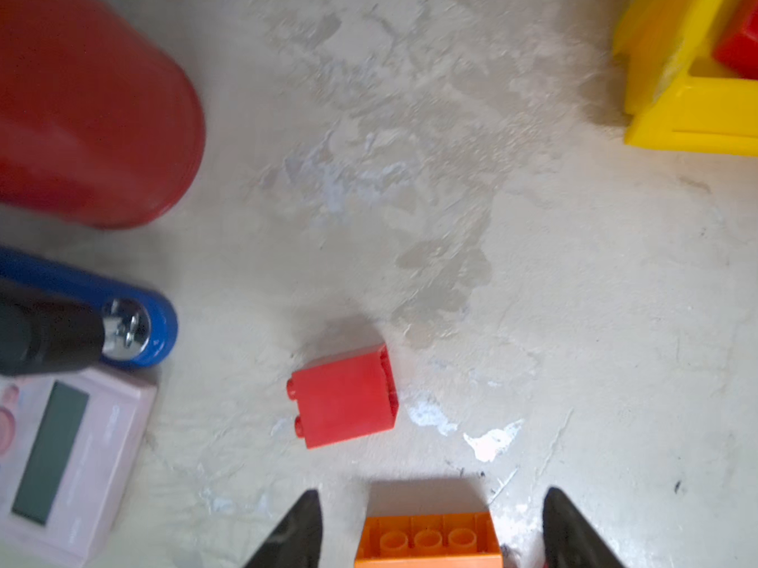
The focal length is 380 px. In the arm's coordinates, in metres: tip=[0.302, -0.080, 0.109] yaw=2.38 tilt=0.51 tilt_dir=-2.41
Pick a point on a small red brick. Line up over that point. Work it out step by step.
Small red brick: pixel (343, 396)
Spot straight below the gripper: (426, 406)
Offset right in the image ≈ -0.036 m
Offset up in the image ≈ 0.011 m
Image right, in the arm's axes = (cos(yaw), sin(yaw)) = (cos(2.38), sin(2.38)) = (-0.724, 0.690)
Image up, in the arm's axes = (-sin(yaw), cos(yaw)) = (-0.690, -0.724)
Move = offset right × image right + offset up × image up = -0.036 × (-0.724, 0.690) + 0.011 × (-0.690, -0.724) = (0.018, -0.033) m
New position = tip + move = (0.302, -0.080) + (0.018, -0.033) = (0.320, -0.113) m
Length of the move = √(0.018² + (-0.033)²) = 0.038 m
Lined up already (within 0.02 m)? 0.038 ≥ 0.02, so no
